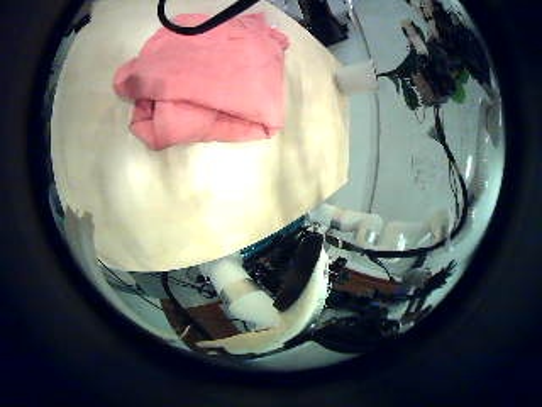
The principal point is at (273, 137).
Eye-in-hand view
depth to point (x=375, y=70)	0.557 m
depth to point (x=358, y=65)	0.525 m
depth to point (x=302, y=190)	0.422 m
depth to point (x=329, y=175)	0.559 m
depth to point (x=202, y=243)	0.202 m
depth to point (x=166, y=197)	0.169 m
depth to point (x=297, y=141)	0.396 m
